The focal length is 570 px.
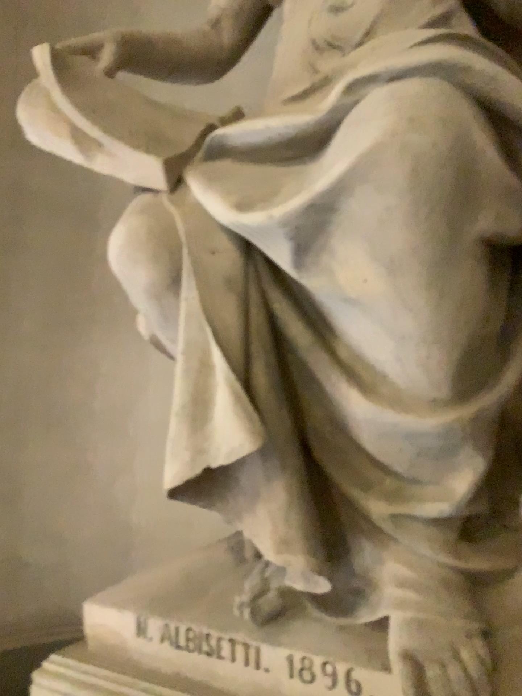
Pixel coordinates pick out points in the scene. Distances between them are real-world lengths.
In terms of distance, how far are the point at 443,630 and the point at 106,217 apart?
85.7 inches

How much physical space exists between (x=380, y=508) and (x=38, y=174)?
2.07m

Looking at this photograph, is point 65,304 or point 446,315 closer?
point 446,315

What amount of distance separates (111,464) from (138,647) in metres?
1.06

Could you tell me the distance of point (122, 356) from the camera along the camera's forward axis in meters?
2.53

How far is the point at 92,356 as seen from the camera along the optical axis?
249cm

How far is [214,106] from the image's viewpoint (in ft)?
7.86

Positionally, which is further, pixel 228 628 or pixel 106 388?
pixel 106 388

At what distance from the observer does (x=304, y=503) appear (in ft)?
4.03

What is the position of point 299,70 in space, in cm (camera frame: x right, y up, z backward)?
(11, 83, -172)

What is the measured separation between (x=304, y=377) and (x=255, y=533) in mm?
354

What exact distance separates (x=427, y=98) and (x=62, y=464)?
203 centimetres

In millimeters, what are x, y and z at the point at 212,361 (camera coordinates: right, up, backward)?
(-104, -32, -1189)

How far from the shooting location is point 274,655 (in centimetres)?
129

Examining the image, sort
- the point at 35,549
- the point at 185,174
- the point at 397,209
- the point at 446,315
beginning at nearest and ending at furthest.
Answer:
the point at 397,209 → the point at 446,315 → the point at 185,174 → the point at 35,549

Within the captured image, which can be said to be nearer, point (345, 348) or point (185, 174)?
point (345, 348)

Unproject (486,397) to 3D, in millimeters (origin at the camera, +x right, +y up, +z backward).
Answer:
(452, -103, -1150)

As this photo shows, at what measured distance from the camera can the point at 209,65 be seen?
77.9 inches

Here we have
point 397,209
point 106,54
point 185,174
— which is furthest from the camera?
point 106,54

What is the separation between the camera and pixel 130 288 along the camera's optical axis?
4.41 ft

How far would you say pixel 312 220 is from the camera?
103 cm

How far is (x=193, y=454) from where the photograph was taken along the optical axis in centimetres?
120

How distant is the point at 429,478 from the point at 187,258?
697 millimetres
